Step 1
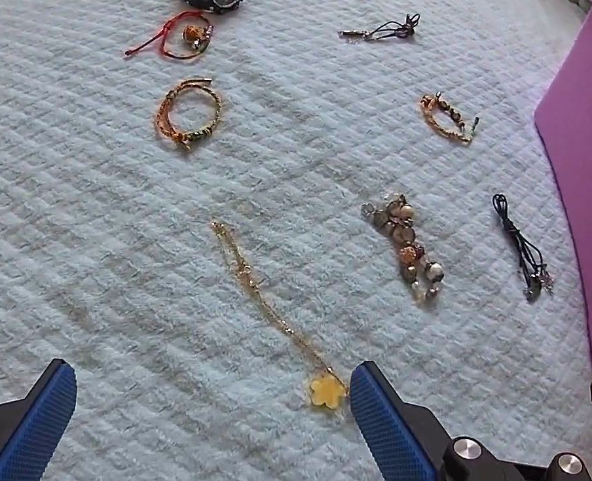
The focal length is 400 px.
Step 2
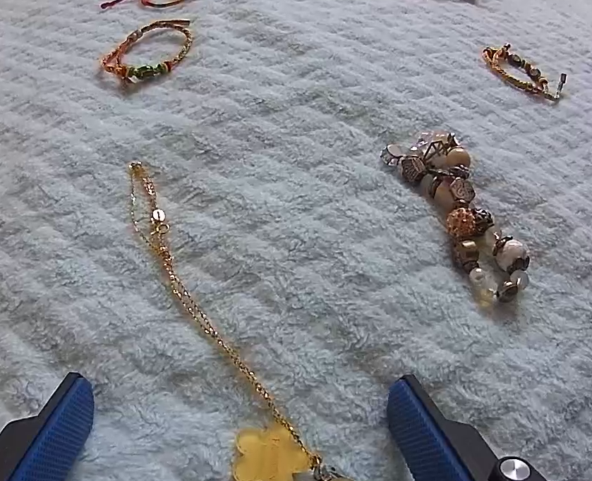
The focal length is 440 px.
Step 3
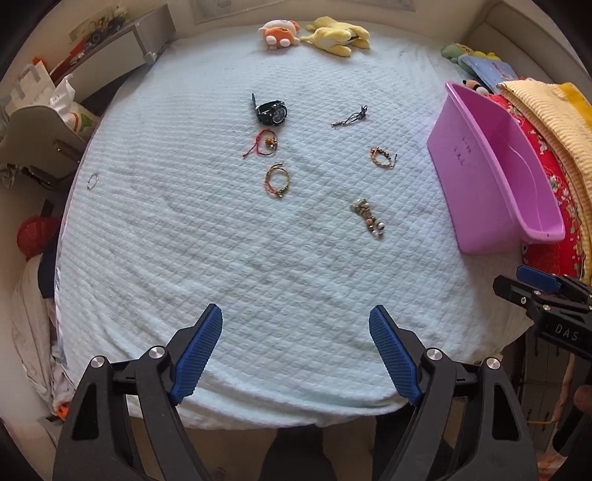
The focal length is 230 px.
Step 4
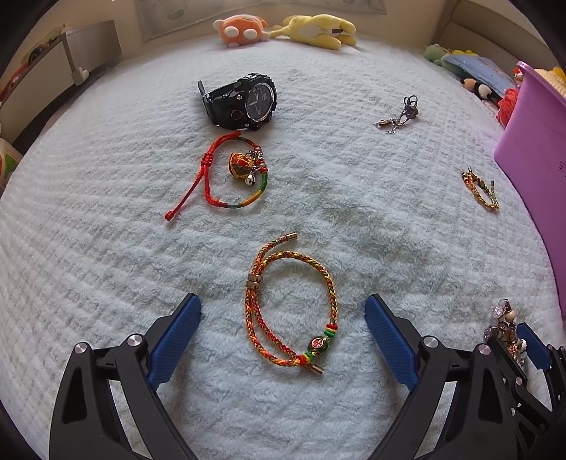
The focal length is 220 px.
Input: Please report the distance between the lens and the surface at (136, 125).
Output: Approximately 7.5 inches.
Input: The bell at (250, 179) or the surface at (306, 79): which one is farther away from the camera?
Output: The surface at (306, 79).
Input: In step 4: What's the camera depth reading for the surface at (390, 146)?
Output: Approximately 6.8 inches.
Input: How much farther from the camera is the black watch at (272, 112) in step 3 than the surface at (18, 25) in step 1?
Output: 5.0 inches.
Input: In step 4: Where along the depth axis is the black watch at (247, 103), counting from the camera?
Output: Approximately 6.2 inches.
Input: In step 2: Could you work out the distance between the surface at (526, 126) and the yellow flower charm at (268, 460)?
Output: Approximately 8.1 inches.
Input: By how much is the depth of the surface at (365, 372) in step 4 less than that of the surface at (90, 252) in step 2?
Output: 1.9 inches.
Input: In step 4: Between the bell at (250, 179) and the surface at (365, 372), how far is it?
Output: Approximately 5.3 inches.
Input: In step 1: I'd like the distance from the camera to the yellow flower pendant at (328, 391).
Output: Approximately 8.5 inches.
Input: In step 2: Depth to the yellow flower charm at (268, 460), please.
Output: Approximately 4.0 inches.
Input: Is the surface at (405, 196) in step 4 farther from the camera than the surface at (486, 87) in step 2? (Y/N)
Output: N.
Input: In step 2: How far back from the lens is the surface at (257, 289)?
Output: Approximately 5.2 inches.
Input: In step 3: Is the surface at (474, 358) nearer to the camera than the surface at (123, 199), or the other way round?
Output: The surface at (474, 358).
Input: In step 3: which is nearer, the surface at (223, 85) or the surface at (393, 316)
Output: The surface at (393, 316).
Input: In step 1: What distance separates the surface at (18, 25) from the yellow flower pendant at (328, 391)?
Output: Approximately 17.5 inches.
